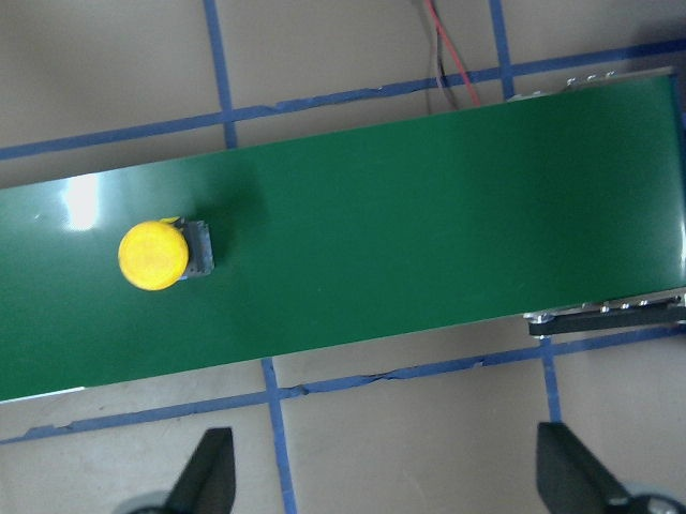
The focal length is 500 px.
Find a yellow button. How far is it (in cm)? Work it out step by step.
Position in the image: (153, 248)
Endpoints: (118, 255), (188, 255)
Apparent span = 188 − 118 = 70 px
Real span ≈ 4.1 cm
Distance = focal length × real span ÷ apparent span = 500 × 4.1 ÷ 70 = 29.3 cm
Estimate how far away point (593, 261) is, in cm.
35.3
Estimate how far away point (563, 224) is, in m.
0.352
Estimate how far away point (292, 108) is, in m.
0.416
